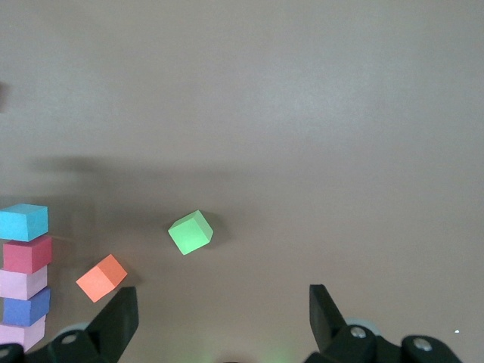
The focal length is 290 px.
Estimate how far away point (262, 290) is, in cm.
65.0
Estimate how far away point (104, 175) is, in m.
0.617
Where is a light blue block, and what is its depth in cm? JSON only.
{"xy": [23, 221], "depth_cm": 58.3}
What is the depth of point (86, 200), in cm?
62.9
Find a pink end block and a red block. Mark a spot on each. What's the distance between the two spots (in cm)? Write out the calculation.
Pink end block: pixel (21, 333), depth ~ 62.6 cm
Red block: pixel (27, 254), depth ~ 59.6 cm
Offset in the image plane ~ 18.0 cm
Depth offset = 62.6 - 59.6 = 3.0 cm
Distance = sqrt(offset in the image plane**2 + depth offset**2) = sqrt(18.0**2 + 3.0**2) = 18.2 cm
